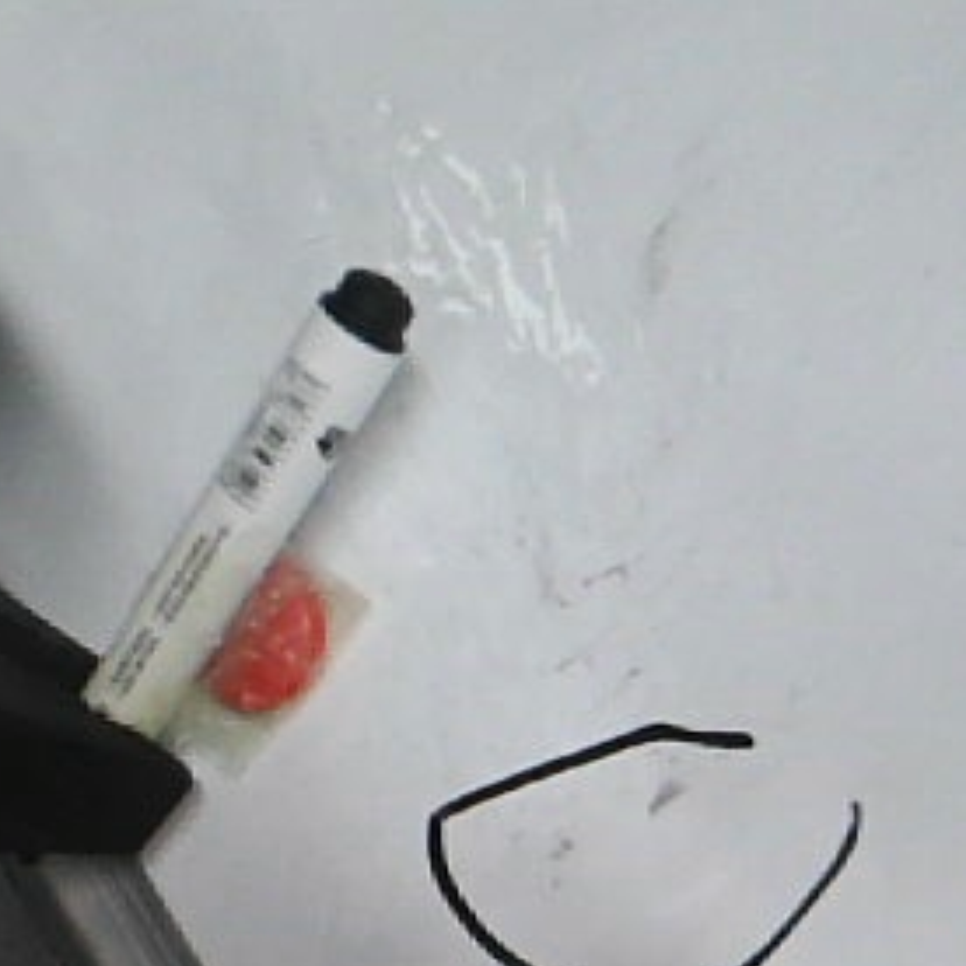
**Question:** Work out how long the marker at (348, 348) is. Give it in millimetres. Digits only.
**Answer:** 89

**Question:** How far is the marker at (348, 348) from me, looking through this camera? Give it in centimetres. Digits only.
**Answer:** 27.8

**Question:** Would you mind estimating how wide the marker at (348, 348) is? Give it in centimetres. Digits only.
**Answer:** 1.6

